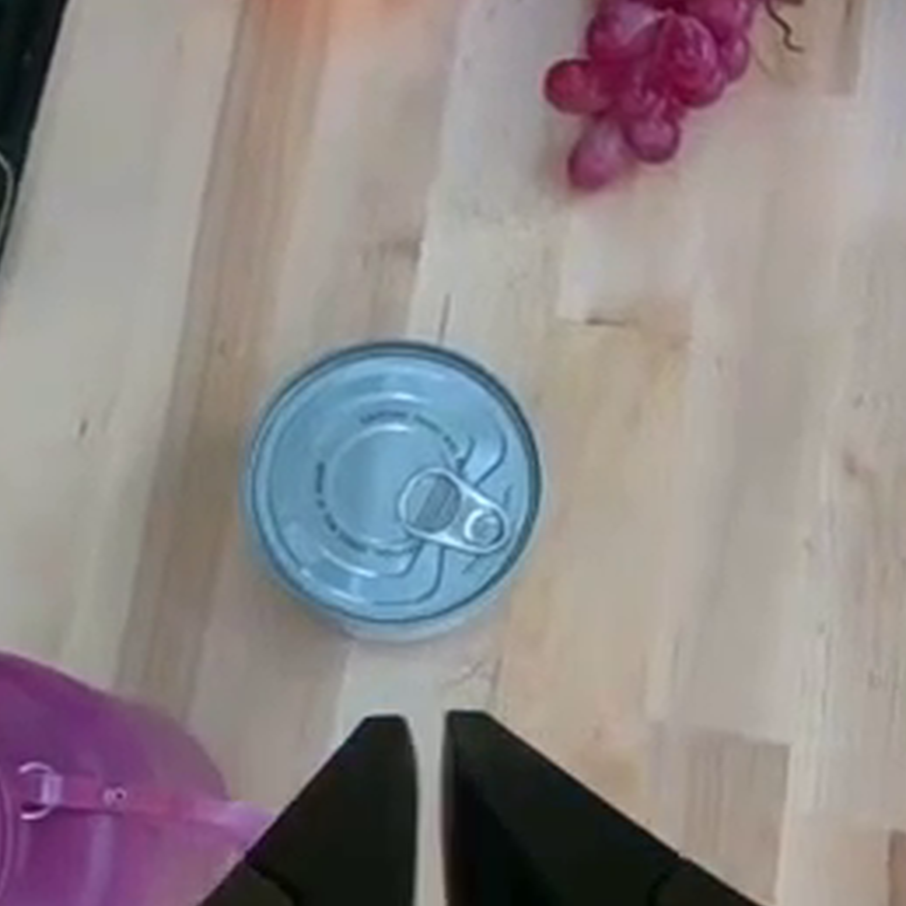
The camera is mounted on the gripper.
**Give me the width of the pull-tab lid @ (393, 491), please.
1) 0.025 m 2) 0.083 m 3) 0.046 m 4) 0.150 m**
2) 0.083 m

